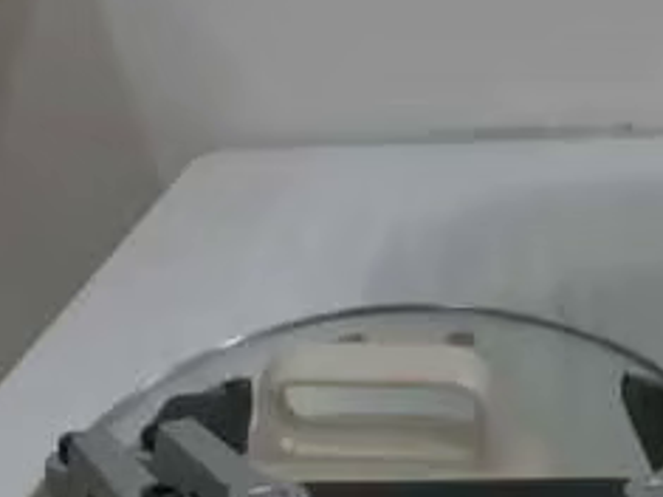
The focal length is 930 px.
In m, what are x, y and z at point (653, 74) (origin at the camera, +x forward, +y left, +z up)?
(0.654, -0.235, 0.126)

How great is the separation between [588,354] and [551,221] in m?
0.15

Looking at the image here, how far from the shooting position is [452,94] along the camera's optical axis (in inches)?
27.29

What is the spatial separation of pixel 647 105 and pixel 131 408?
16.99 inches

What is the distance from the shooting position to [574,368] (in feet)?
1.40

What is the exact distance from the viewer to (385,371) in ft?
1.07

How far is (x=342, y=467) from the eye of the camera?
338 mm

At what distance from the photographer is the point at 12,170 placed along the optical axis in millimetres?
801

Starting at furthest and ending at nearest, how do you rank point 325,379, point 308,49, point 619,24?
point 308,49 → point 619,24 → point 325,379

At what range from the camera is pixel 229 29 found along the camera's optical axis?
70.8cm

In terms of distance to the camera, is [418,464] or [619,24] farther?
[619,24]

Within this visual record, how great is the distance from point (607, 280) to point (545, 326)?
0.06 m

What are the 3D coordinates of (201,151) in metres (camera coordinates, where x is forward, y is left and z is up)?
(0.757, 0.104, 0.080)

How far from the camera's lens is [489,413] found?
0.32 meters

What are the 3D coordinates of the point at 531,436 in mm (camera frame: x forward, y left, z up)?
(390, -84, -78)

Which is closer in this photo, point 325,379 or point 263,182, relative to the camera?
point 325,379

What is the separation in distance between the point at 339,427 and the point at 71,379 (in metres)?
0.19

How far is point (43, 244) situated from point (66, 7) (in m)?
0.21

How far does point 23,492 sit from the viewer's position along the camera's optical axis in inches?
15.92

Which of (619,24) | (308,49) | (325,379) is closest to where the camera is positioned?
(325,379)

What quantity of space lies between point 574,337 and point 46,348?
0.896ft

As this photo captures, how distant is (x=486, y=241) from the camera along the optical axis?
54.9cm
